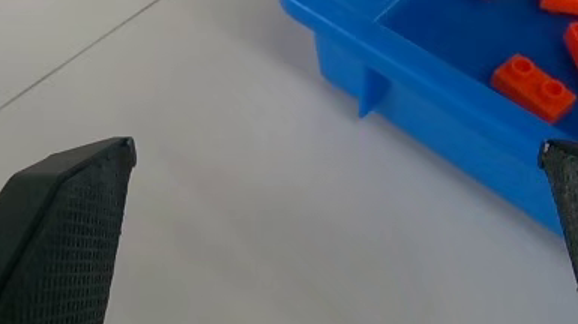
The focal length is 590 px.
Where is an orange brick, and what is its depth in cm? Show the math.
Location: (518, 80)
Edge pixels: (500, 66), (567, 113)
Apparent span = sqrt((567 - 500)^2 + (113 - 66)^2) = 82 px
Real span ≈ 3.1 cm
Depth = focal length * real span / apparent span = 590 * 3.1 / 82 = 22.3 cm
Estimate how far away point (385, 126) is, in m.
0.24
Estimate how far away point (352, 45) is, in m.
0.20
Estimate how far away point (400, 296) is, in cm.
20.3
